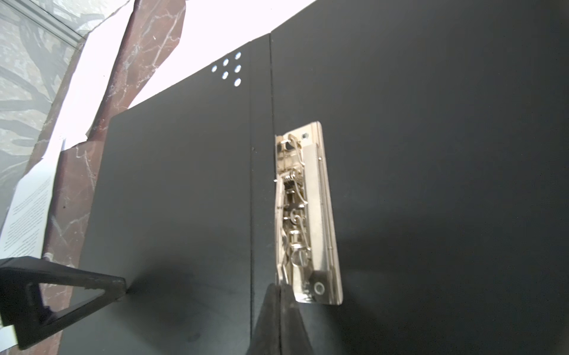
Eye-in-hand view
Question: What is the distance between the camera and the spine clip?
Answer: 0.119 m

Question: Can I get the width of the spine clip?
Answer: 0.036 m

